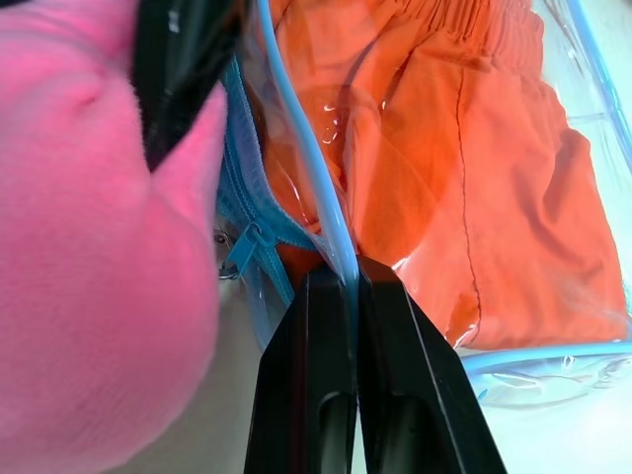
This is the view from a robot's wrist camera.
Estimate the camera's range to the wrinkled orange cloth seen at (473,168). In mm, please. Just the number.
128
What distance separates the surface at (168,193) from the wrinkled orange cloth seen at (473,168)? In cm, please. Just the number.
9.8
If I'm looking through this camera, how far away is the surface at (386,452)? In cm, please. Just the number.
6.4
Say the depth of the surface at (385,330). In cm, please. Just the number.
6.6
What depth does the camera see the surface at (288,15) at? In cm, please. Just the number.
12.7
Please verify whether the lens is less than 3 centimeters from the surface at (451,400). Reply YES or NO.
NO
